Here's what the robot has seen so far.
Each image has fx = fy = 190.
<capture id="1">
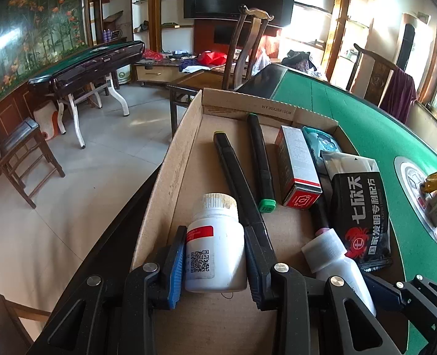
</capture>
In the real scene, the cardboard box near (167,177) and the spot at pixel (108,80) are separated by 70.3 in, point to point.
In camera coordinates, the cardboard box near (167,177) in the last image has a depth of 5.4 in.
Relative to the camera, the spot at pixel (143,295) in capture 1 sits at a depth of 2.3 in.
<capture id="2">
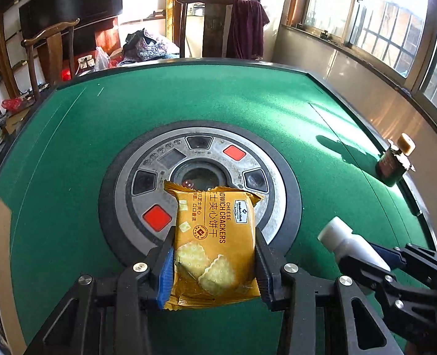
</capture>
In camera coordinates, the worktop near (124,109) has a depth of 11.7 in.
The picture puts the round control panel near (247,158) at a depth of 9.4 in.
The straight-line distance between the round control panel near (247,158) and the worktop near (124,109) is 9.2 in.
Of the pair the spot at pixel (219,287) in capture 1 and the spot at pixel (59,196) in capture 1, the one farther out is the spot at pixel (59,196) in capture 1.
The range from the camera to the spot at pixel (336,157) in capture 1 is 6.6 in.
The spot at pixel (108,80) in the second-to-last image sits 53.3 in from the camera.
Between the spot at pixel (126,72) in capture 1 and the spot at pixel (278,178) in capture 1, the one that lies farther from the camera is the spot at pixel (126,72) in capture 1.
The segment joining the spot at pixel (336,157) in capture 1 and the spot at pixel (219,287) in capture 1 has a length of 6.6 in.
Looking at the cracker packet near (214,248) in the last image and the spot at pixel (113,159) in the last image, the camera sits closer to the cracker packet near (214,248) in the last image.
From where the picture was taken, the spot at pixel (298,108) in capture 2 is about 13.8 in away.
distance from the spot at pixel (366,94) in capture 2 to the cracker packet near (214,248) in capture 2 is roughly 53.7 in
